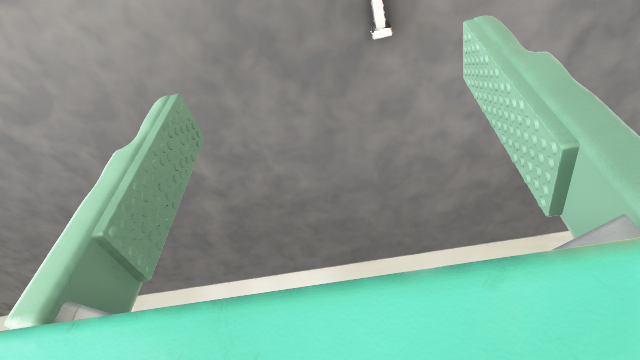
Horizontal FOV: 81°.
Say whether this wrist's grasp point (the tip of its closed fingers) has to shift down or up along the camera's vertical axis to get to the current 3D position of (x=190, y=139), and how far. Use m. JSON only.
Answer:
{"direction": "down", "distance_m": 0.020}

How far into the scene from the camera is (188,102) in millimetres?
488

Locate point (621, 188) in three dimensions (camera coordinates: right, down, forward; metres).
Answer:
(0.051, 0.001, 0.064)

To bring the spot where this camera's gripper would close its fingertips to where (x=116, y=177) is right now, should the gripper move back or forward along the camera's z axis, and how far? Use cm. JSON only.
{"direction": "back", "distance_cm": 3.3}

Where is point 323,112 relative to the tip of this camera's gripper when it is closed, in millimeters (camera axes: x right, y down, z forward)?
(5, -54, 356)

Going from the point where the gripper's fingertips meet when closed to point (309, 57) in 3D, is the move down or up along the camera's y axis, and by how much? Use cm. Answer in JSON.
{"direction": "up", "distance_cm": 11.0}

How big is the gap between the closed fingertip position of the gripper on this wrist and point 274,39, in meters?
0.320

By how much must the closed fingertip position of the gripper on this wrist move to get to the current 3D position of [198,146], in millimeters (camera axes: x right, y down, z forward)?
(-48, 22, 8)

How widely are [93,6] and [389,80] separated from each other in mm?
344

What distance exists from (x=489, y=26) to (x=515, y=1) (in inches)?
14.07

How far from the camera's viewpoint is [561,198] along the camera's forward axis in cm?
8.4

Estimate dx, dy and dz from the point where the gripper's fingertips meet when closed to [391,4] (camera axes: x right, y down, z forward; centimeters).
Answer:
(7.8, -15.4, 26.4)

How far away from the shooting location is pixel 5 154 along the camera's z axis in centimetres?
54.7

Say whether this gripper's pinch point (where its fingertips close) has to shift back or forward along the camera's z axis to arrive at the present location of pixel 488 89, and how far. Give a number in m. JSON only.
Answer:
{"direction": "back", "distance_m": 0.031}

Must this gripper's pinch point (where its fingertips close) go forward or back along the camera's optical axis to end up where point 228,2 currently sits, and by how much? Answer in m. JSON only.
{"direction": "forward", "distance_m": 0.262}

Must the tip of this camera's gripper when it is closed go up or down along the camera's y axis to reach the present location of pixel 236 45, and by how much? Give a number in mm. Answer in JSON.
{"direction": "up", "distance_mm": 121}

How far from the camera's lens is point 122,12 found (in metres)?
0.411

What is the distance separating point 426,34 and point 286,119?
7.97 inches

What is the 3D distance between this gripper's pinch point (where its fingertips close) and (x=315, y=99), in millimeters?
349

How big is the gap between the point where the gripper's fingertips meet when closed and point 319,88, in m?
0.342
